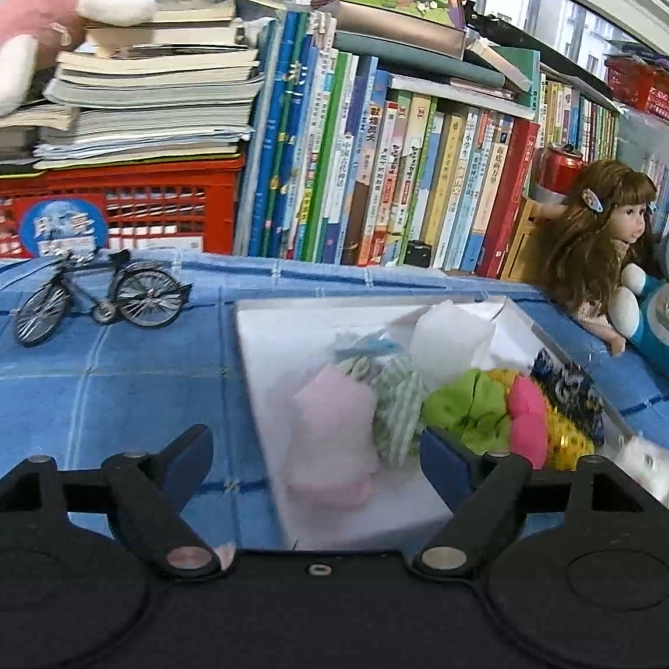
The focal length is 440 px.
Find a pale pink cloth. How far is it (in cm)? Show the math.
Position in the image: (333, 460)
Endpoints: (327, 506), (342, 373)
Apparent span = √((342 − 327)² + (506 − 373)²) = 134 px
Real span ≈ 7.8 cm
Distance = focal length × real span ÷ apparent span = 440 × 7.8 ÷ 134 = 25.6 cm
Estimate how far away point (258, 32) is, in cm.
36.8
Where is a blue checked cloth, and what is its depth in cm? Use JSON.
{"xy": [84, 397], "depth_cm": 28.9}
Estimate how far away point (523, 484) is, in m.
0.082
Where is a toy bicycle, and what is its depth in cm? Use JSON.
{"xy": [145, 297], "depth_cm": 38.7}
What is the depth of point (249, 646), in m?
0.042
